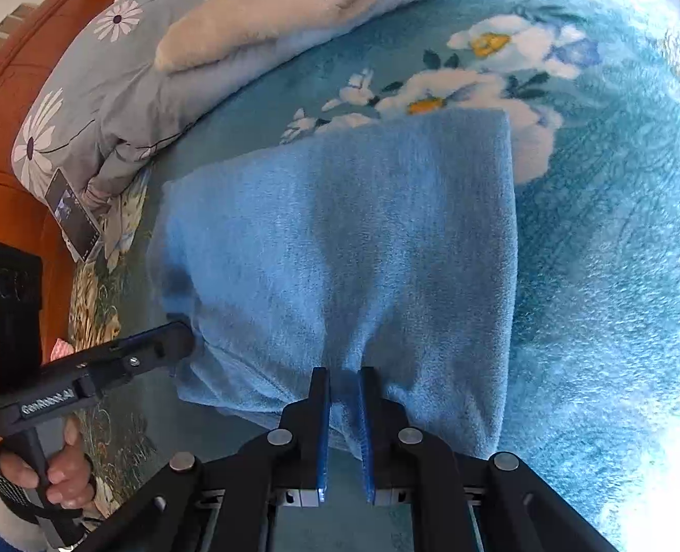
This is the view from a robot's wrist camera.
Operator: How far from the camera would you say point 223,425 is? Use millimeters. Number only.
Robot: 196
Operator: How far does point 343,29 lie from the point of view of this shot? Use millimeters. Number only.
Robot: 215
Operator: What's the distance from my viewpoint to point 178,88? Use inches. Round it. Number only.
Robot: 11
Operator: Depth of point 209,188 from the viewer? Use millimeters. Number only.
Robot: 176
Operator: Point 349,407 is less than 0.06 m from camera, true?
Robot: no
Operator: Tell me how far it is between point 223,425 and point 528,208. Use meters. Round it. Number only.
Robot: 0.23
